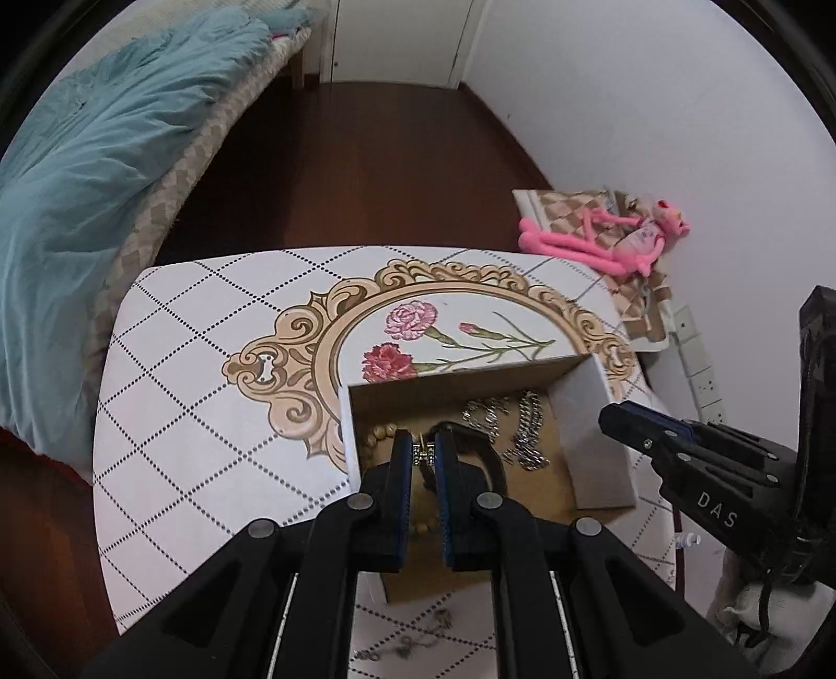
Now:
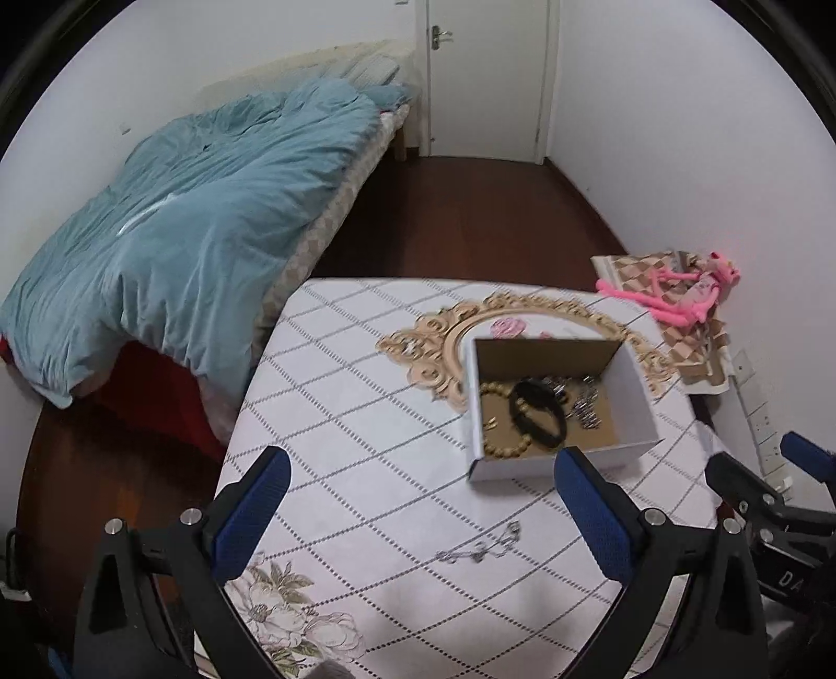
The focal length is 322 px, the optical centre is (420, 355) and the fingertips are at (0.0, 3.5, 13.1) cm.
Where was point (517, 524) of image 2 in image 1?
[446, 612]
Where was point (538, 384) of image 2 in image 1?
[463, 425]
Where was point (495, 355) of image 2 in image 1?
[389, 392]
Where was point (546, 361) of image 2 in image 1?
[472, 386]
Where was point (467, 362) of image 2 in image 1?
[342, 412]
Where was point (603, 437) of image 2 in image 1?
[554, 479]
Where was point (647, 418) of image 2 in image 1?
[621, 469]
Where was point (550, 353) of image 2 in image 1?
[479, 380]
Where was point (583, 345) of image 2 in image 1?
[532, 363]
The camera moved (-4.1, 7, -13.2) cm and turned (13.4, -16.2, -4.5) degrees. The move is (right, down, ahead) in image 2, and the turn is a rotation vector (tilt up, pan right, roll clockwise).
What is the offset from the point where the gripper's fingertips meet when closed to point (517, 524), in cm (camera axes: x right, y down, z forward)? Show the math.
Same point in image 1: (446, 612)
Lens distortion: too large to triangulate
Depth by eye ≈ 25.3 cm
Right of the camera ≈ 8.8 cm
Down from the camera ≈ 15.3 cm
From the fingertips = (right, down, depth) - fingertips = (8.8, 15.3, 25.3) - (0.0, 3.5, 13.1) = (8.8, 11.8, 12.2) cm
Between the fingers? no
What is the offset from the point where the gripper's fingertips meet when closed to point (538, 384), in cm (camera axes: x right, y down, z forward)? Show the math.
Same point in image 1: (463, 425)
Lens distortion: small
Without the rotation = (463, 425) rotated by (-13.4, 16.2, 4.5) degrees = (561, 528)
Parallax in y = 528 - 384 = 144 px
Pixels from centre = 528 - 355 = 173 px
Depth = (focal length × move down - pixels from centre × move ahead) / parallax = (322 × 7 - 173 × (-13.2)) / 144 = (2254 - (-2283.6)) / 144 = 4537.6 / 144 = 31.5 cm
Right of the camera ≈ 12.2 cm
Down from the camera ≈ 3.0 cm
From the fingertips = (right, down, depth) - fingertips = (12.2, 3.0, 31.5) - (0.0, 3.5, 13.1) = (12.2, -0.5, 18.4) cm
Between the fingers? no
